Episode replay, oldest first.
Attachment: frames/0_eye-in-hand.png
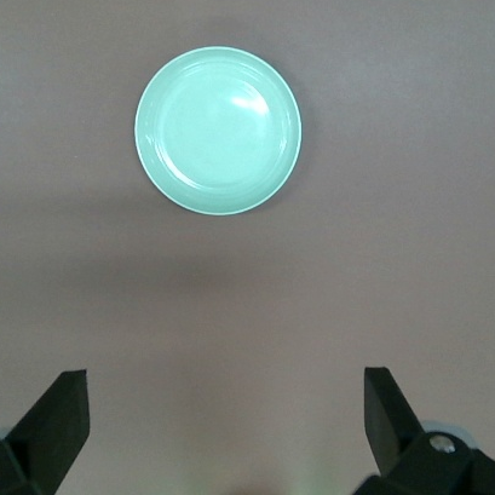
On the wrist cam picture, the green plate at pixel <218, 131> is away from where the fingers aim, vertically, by 103 millimeters up.
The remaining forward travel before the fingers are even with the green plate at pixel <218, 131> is 428 millimeters.
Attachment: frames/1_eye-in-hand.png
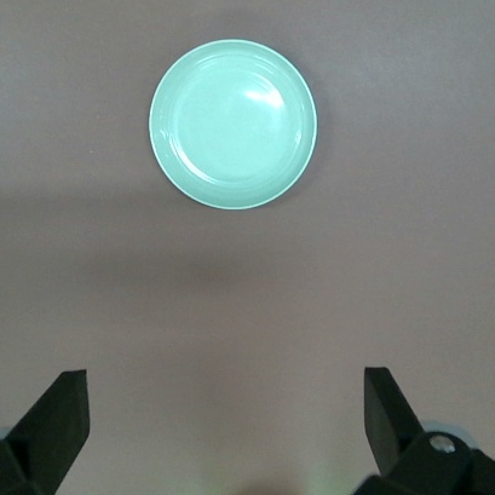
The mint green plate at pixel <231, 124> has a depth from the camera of 572 millimeters.
